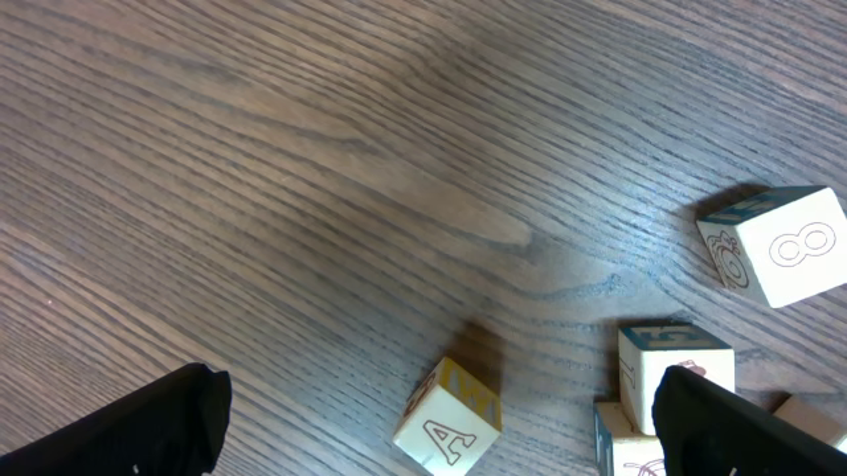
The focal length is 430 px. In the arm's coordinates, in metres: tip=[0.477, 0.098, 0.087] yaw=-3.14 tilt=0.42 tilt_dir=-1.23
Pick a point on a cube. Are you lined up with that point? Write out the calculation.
Cube: pixel (774, 238)
Going straight down, the gripper lands at: (454, 304)
Gap right in the image ≈ 0.106 m
Gap up in the image ≈ 0.033 m
Image right, in the arm's axes = (cos(yaw), sin(yaw)) = (cos(-3.14), sin(-3.14)) = (-1.000, -0.002)
Image up, in the arm's axes = (-sin(yaw), cos(yaw)) = (0.002, -1.000)
Move = gap right · image right + gap up · image up = 0.106 · (-1.000, -0.002) + 0.033 · (0.002, -1.000) = (-0.106, -0.033) m
Goal = tip + move = (0.477, 0.098) + (-0.106, -0.033) = (0.371, 0.065) m
Distance to move = √((-0.106)² + (-0.033)²) = 0.111 m
Lined up (within 0.02 m)? 0.111 ≥ 0.02, so no
